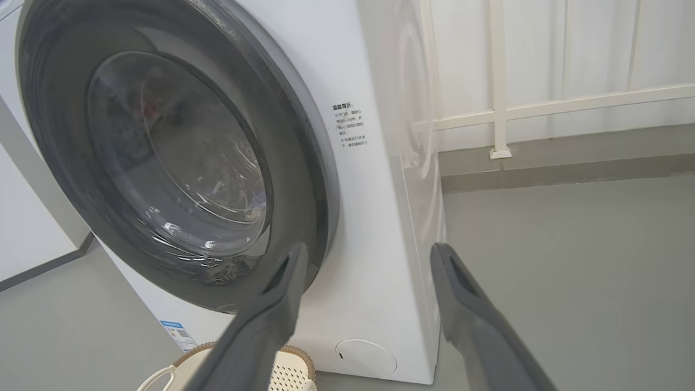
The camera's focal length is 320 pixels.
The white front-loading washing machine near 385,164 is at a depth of 12.8 inches.
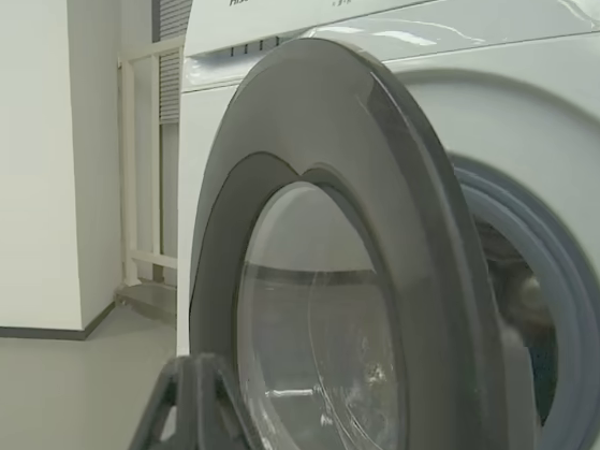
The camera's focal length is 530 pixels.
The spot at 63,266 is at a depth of 60.8 inches.
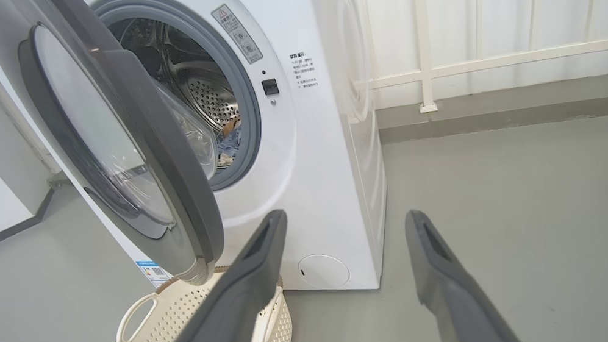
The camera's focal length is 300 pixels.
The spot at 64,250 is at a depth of 45.8 inches.
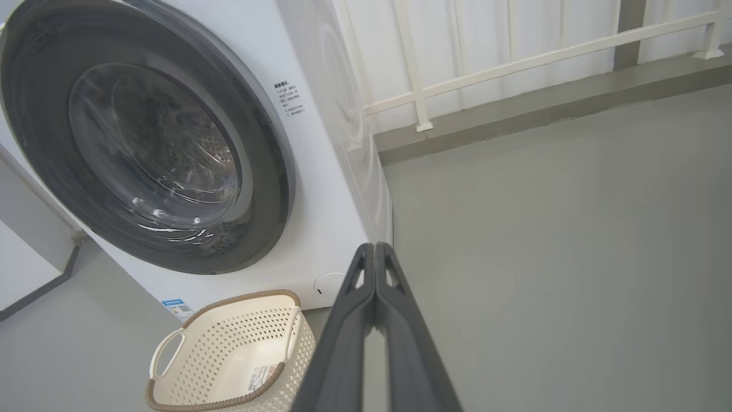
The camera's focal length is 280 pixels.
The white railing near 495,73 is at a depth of 41.9 inches.
